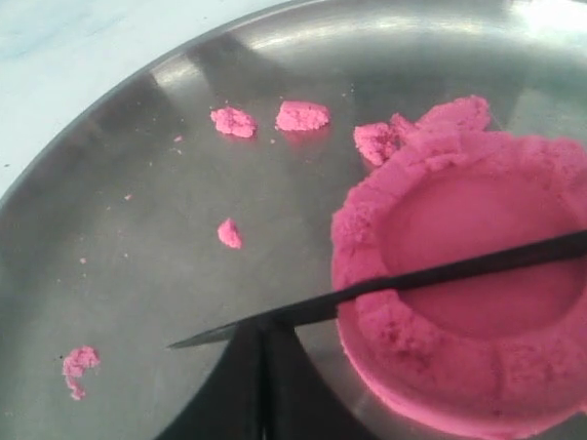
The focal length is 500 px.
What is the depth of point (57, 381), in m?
0.140
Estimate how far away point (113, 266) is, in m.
0.152
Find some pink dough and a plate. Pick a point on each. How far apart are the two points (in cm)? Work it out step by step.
Pink dough: pixel (232, 122), depth ≈ 16.4 cm
Plate: pixel (122, 195), depth ≈ 16.0 cm
Offset across the image ≈ 4.2 cm
Depth offset = 16.4 − 16.0 = 0.4 cm
Straight-line distance = √(offset across the image² + depth offset²) = √(4.2² + 0.4²) = 4.2 cm
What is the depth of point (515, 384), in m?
0.090
